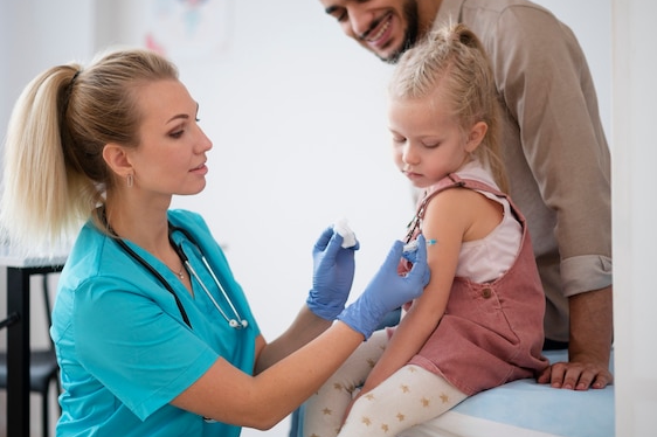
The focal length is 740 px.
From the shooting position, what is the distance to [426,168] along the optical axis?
133cm

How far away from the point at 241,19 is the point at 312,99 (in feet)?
1.67

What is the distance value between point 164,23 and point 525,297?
8.24ft

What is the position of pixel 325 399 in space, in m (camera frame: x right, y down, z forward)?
(0.00, 0.31, 1.28)

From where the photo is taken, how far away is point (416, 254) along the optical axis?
121 centimetres

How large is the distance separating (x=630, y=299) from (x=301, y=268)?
222cm

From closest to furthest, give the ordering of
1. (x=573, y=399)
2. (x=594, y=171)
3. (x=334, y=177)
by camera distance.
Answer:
(x=573, y=399) → (x=594, y=171) → (x=334, y=177)

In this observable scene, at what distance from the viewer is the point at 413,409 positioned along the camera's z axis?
1.14 metres

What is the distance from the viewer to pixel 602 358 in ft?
4.31

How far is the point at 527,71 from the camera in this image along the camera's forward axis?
143 cm

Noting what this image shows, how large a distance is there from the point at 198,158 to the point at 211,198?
1913mm

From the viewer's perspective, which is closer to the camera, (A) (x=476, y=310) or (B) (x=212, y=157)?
(A) (x=476, y=310)

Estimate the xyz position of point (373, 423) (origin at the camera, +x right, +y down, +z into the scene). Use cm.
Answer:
(7, 31, 113)

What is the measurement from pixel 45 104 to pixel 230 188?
187cm

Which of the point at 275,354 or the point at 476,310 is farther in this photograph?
the point at 275,354

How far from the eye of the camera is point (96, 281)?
123 cm

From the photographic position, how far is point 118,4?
11.3 ft

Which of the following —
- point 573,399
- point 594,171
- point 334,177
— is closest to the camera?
point 573,399

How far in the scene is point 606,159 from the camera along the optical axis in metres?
1.59

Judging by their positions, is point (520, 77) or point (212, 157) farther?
point (212, 157)

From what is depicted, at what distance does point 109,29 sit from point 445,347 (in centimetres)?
275

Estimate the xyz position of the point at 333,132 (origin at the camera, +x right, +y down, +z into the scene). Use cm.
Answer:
(2, -33, 287)

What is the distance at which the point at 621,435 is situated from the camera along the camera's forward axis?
823 mm
